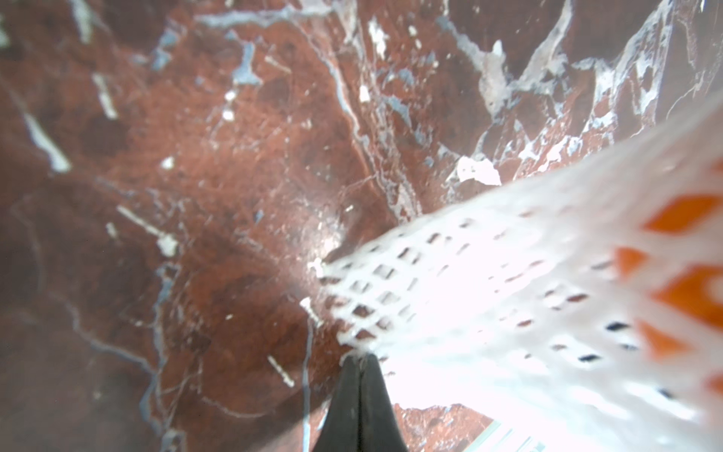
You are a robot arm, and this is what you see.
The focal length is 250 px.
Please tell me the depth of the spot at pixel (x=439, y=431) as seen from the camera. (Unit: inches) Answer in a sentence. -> The distance between the lens and the spot at pixel (x=439, y=431) is 5.3 inches.
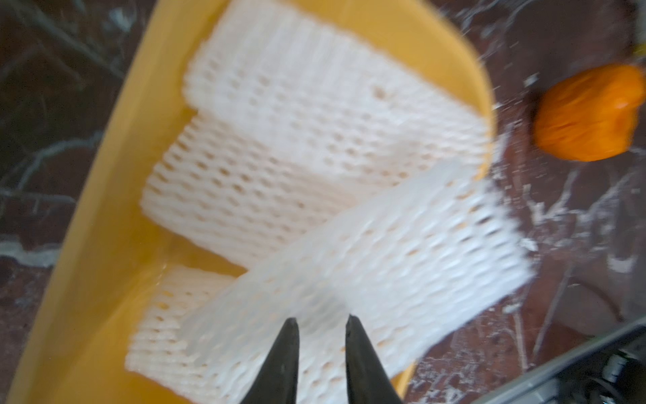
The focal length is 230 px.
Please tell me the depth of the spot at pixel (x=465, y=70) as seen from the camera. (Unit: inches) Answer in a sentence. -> The distance between the lens and the spot at pixel (x=465, y=70) is 4.7 inches.
